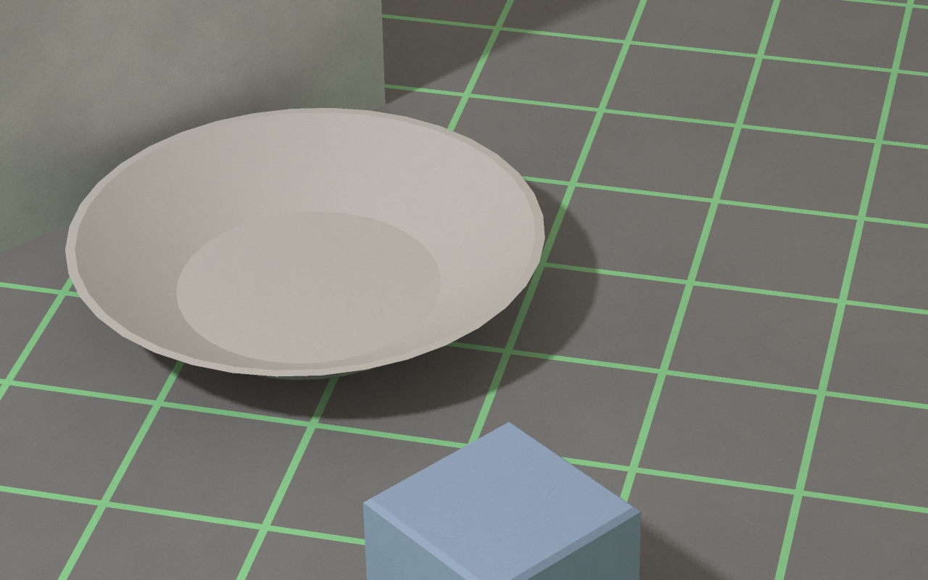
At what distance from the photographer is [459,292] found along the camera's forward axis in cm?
86.6

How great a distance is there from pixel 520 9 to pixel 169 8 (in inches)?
6.94

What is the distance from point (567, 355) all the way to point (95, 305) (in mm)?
145

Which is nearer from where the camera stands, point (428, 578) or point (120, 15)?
point (428, 578)

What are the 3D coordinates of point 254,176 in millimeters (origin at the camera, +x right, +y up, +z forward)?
(-69, 38, 915)

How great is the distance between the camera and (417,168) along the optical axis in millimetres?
911

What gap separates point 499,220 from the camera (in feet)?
2.894

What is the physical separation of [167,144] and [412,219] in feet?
0.278

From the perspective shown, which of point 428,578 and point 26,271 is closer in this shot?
point 428,578

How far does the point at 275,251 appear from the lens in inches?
35.15

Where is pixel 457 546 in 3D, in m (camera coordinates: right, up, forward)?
(-0.002, -0.065, 0.700)

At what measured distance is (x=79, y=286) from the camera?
844 millimetres

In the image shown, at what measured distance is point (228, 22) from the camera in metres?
0.914

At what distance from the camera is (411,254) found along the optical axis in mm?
891

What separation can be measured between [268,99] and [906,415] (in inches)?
9.90

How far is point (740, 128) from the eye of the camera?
957 mm

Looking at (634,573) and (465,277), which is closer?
(634,573)

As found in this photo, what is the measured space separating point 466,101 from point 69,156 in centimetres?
15.1

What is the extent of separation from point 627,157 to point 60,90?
0.194m

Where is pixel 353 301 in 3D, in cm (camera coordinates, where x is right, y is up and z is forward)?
(-3.5, -0.4, 86.9)

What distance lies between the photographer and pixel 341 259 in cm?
88.9
